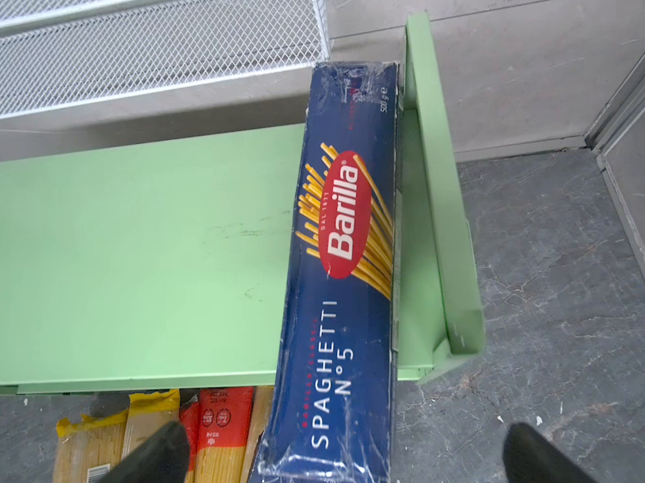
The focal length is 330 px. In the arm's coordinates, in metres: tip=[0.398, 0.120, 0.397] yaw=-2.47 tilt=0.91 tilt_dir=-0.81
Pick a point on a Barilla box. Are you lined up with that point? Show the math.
Barilla box: at (327, 434)
Going straight down, the gripper lands at: (369, 427)
Error right in the image ≈ -0.022 m
Error up in the image ≈ -0.003 m
Image right, in the arm's axes = (cos(yaw), sin(yaw)) = (cos(-2.47), sin(-2.47)) = (-0.783, -0.622)
Image up, in the arm's axes = (-sin(yaw), cos(yaw)) = (0.622, -0.783)
Move = error right × image right + error up × image up = -0.022 × (-0.783, -0.622) + (-0.003) × (0.622, -0.783) = (0.015, 0.016) m
Target = tip + move = (0.398, 0.120) + (0.015, 0.016) = (0.413, 0.136) m
Distance to move = √(0.015² + 0.016²) = 0.022 m
Lined up (within 0.02 m)? 0.022 ≥ 0.02, so no
